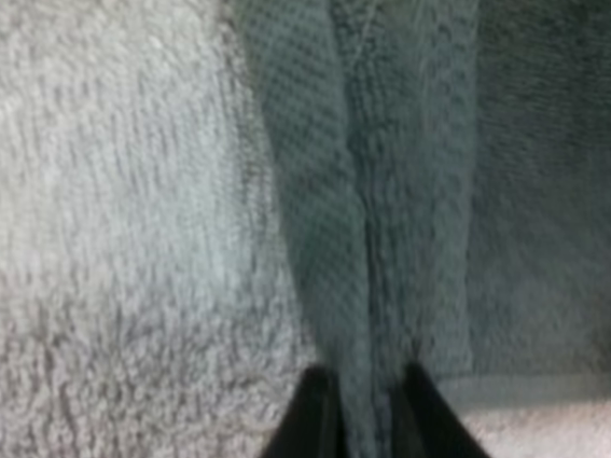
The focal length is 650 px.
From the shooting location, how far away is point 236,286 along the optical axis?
0.115 meters

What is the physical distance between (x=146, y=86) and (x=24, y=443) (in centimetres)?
5.7

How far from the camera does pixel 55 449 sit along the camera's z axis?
0.328 feet

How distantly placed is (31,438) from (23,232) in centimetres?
3.0

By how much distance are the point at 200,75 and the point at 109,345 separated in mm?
46

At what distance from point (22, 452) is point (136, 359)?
0.067 ft

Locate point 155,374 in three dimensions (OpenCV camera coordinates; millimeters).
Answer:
(-24, 24, 108)

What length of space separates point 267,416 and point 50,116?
0.206ft

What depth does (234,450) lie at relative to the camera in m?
0.116

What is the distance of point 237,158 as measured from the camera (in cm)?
11.3

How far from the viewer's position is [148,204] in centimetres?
10.6

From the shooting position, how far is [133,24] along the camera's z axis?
0.339 feet

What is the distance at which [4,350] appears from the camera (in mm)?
96

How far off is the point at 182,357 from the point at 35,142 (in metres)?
0.041

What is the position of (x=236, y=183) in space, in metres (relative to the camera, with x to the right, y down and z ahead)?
(-0.012, -0.008, 0.114)

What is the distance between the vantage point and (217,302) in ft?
0.372

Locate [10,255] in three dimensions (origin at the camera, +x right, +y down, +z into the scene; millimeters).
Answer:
(-42, 4, 96)

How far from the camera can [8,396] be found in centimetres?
9.6
